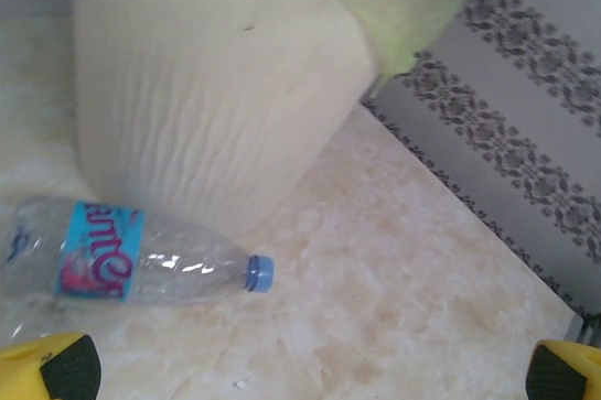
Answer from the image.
How wide does the hand have to open to take the bottle near (72,248)? Give it in m. Reply in plain English.
Answer: roughly 0.066 meters
What is the real-world size of the bottle near (72,248) at its longest? Give it in m. Reply in plain English.
Answer: I'd guess 0.194 meters.
Which has the larger depth value, the bottle near (72,248) or the blue cap? Reply in plain English.
Answer: The blue cap, by depth.
